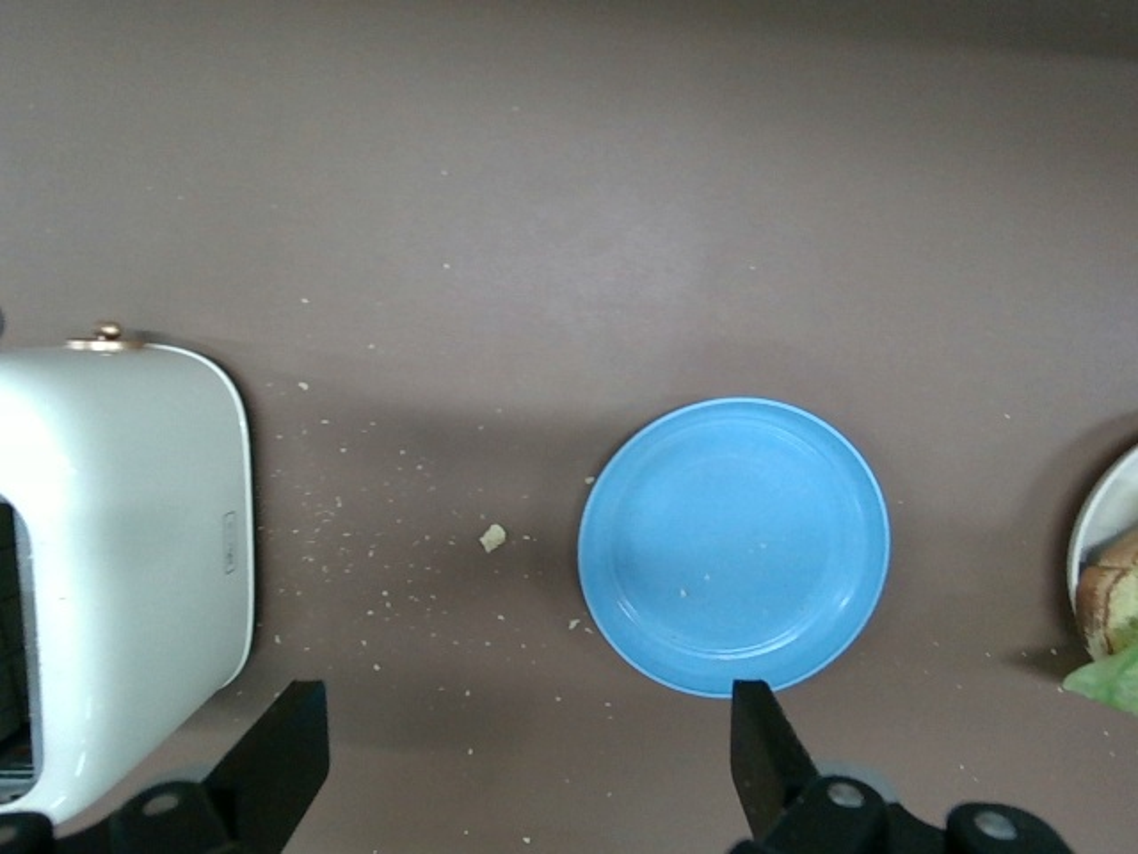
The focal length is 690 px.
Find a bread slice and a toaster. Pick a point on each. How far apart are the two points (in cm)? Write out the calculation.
Bread slice: pixel (1108, 588), depth ~ 42.5 cm
Toaster: pixel (125, 435), depth ~ 32.3 cm
Gap across the image ~ 55.3 cm
Depth gap = 42.5 - 32.3 = 10.2 cm
Total distance = sqrt(gap across the image**2 + depth gap**2) = sqrt(55.3**2 + 10.2**2) = 56.2 cm
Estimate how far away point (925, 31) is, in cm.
41.5
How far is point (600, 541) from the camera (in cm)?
44.7
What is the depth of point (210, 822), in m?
0.10
